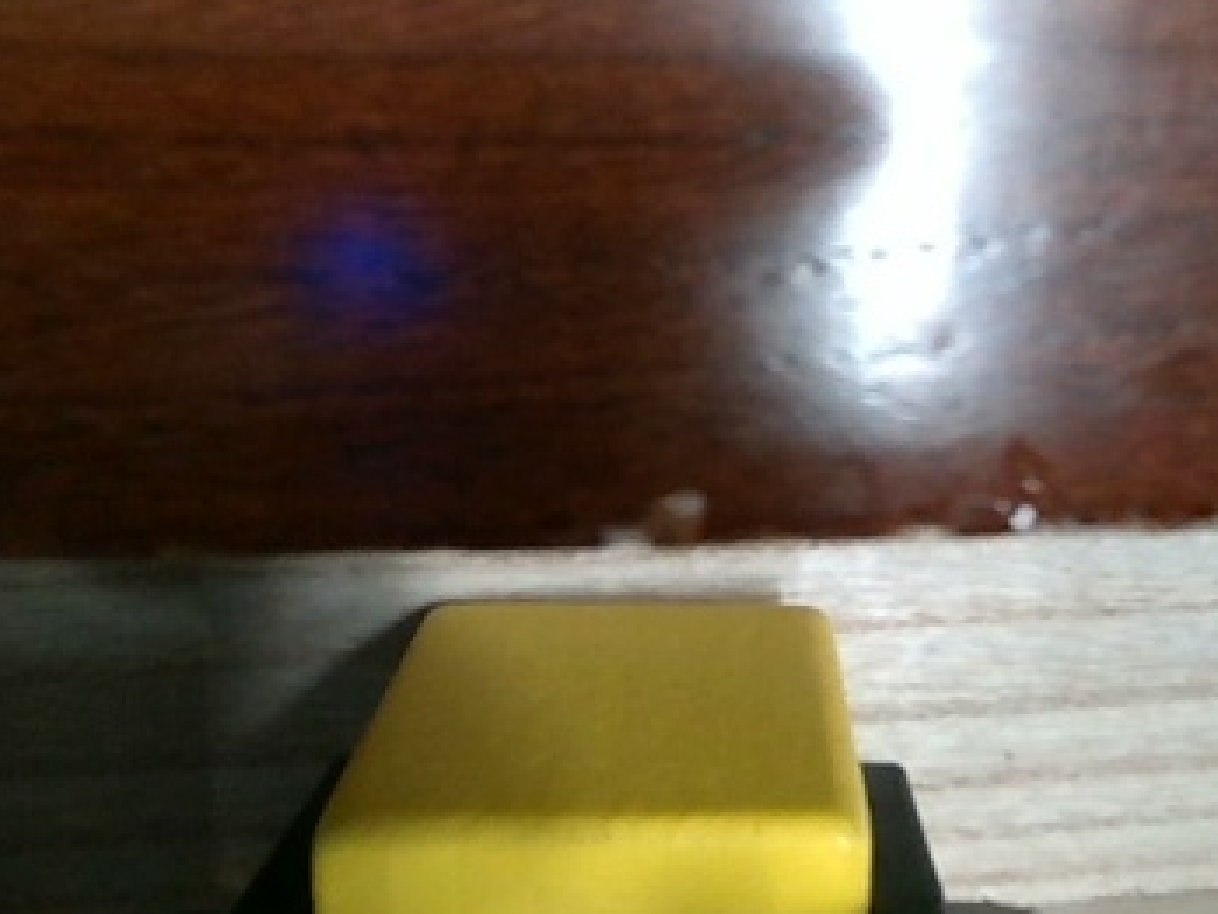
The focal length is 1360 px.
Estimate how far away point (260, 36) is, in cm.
7.6
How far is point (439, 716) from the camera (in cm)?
13.8
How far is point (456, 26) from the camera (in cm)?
7.7
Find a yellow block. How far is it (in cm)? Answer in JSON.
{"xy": [593, 856], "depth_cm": 11.8}
